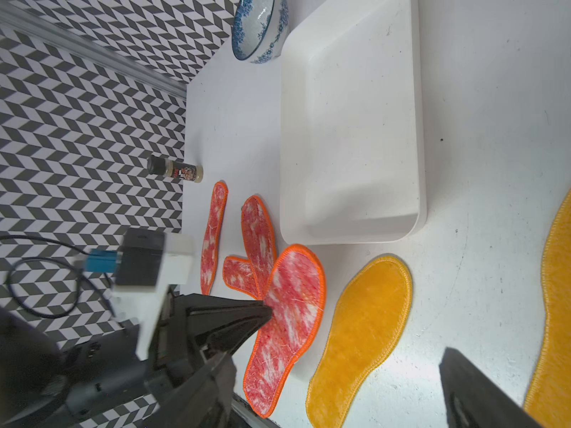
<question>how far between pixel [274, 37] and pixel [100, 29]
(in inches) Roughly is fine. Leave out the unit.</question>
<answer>19</answer>
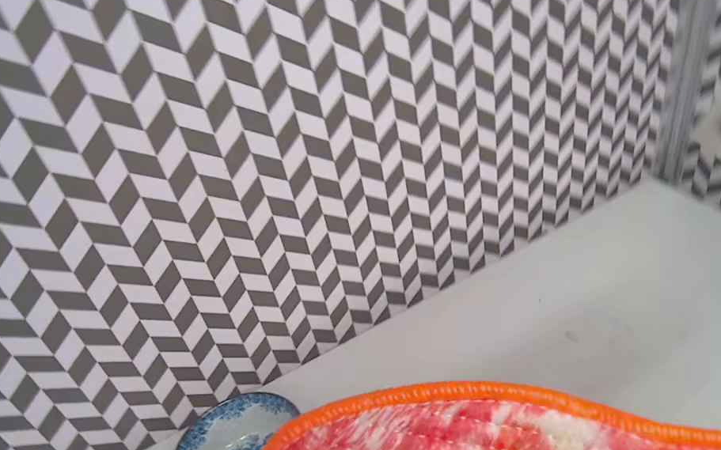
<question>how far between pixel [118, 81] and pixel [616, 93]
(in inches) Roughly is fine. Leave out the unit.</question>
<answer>25</answer>
